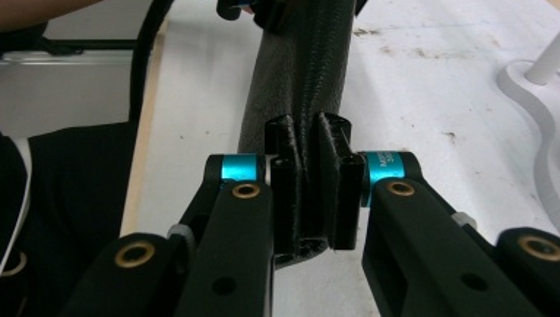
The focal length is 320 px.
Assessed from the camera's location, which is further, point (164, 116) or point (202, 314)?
point (164, 116)

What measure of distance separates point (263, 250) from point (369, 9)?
0.417m

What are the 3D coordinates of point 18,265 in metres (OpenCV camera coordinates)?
(-0.227, 0.093, 0.272)

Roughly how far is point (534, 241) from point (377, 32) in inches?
14.00

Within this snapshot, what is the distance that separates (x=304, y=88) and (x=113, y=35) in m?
1.581

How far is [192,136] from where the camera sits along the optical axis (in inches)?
10.47

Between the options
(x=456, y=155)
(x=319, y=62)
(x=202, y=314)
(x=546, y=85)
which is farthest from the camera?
(x=546, y=85)

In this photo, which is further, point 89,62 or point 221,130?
point 89,62

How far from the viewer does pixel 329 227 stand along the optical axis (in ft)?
0.313

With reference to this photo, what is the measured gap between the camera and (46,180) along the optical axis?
312 millimetres

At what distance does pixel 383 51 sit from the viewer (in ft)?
1.142

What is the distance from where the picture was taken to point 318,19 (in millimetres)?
143

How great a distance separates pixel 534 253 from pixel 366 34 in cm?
35.2

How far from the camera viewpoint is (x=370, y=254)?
0.084m

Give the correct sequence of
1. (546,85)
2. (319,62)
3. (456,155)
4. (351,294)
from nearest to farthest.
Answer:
1. (319,62)
2. (351,294)
3. (456,155)
4. (546,85)

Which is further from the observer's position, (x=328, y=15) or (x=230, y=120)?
(x=230, y=120)

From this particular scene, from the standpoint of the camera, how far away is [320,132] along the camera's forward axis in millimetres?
110

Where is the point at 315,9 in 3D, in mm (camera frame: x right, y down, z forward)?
(16, -69, 146)

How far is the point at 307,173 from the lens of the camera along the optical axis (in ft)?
0.349

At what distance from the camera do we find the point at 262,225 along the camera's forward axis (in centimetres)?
6.5

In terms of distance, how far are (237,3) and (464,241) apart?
0.182 metres

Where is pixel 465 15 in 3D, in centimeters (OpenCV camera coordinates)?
(23.6, -18.2, 40.2)

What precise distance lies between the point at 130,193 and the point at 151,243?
0.633 ft
